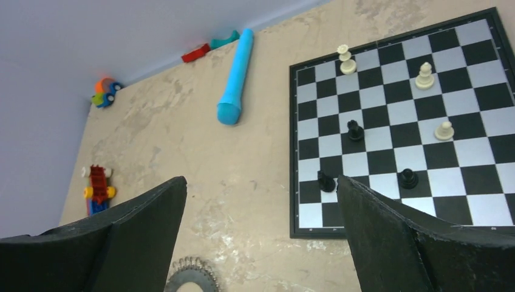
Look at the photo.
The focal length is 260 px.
With respect to the image's vertical axis, is the blue cylinder displaced down or up from the chessboard at pixel <462, 166>? Up
Moving the chessboard at pixel <462, 166> toward the blue cylinder: is that a move to the left or to the right in this view? Left
Depth from the camera, the blue cylinder as reference: is the chessboard at pixel <462, 166> farther or closer? Closer
